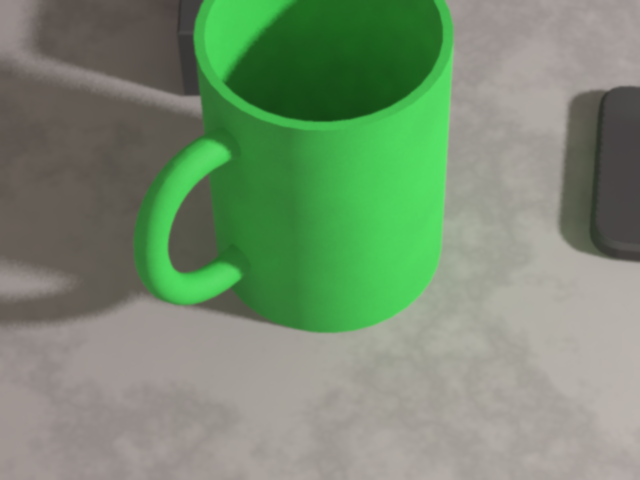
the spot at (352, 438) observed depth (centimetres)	54
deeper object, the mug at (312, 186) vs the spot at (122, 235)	spot at (122, 235)
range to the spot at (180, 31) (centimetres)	60
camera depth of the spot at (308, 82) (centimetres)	58
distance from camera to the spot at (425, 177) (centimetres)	53
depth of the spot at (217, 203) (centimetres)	55
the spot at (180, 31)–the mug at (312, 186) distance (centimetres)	12
